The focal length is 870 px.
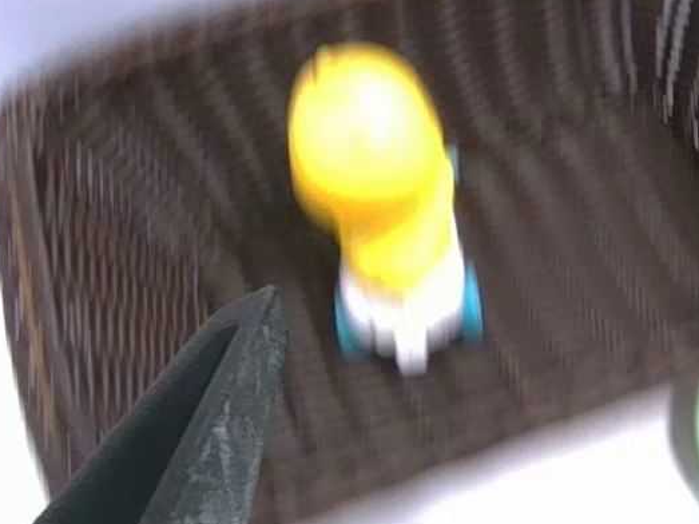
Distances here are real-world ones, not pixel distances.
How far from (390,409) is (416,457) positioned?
102mm

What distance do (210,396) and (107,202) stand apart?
279 millimetres

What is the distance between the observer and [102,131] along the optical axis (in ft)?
1.197

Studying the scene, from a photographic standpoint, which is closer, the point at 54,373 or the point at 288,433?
the point at 54,373

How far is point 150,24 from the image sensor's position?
0.360m

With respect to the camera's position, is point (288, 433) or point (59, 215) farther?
point (288, 433)

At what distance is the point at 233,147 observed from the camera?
0.388m

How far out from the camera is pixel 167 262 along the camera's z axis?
0.380 metres

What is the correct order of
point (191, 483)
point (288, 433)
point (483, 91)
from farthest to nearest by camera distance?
point (483, 91)
point (288, 433)
point (191, 483)

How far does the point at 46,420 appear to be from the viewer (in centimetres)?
28.0

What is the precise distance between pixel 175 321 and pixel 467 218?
0.131 meters

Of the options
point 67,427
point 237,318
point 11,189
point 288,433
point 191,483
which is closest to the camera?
point 191,483

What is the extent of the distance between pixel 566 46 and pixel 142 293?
206mm

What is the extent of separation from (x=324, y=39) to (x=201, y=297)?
11.9 centimetres

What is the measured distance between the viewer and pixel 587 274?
14.20 inches

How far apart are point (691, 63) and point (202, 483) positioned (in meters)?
0.341

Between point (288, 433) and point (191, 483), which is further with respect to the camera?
point (288, 433)

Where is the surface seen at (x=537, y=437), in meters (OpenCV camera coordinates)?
(0.055, 0.052, 0.248)

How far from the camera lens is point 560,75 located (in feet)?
1.288

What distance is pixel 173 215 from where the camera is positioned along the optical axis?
0.392 meters

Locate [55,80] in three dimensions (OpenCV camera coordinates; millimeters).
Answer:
(-103, -65, 351)

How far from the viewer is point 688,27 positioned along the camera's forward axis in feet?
1.187

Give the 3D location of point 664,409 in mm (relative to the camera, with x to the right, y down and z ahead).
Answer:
(128, 60, 332)
